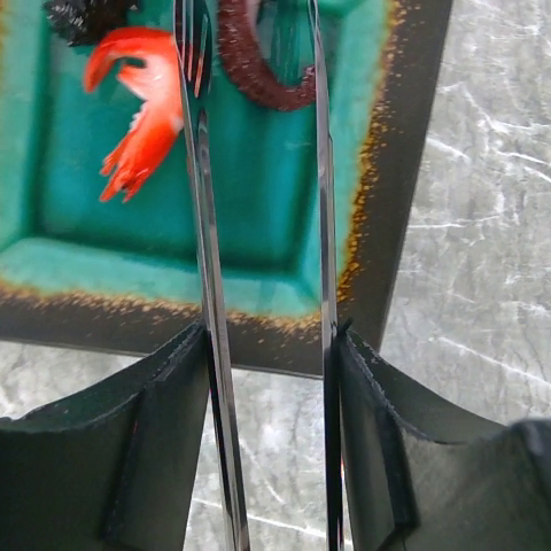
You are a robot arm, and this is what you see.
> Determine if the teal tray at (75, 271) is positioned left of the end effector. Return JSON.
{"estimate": true}
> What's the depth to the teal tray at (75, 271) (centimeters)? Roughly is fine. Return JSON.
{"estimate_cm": 20}
